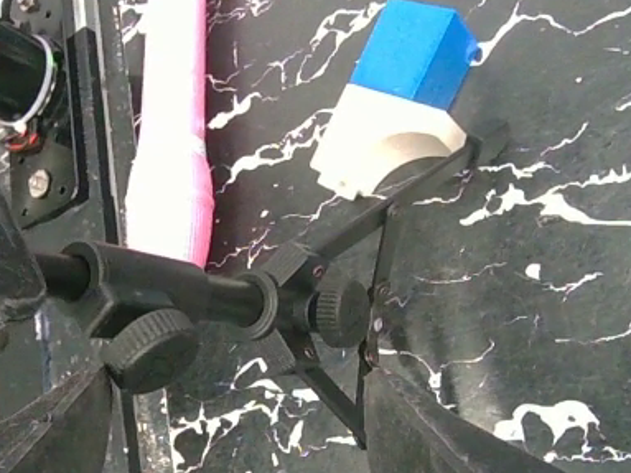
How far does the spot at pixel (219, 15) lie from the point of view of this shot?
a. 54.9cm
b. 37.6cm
b. 37.6cm
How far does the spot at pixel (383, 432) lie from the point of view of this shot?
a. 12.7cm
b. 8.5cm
a. 12.7cm
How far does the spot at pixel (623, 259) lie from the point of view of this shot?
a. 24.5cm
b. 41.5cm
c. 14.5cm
a. 24.5cm
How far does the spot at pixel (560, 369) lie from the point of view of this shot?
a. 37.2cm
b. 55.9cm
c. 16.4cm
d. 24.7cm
d. 24.7cm
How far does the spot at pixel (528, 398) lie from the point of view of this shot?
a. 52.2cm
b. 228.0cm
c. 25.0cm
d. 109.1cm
c. 25.0cm
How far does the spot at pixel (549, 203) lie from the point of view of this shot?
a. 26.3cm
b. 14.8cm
a. 26.3cm
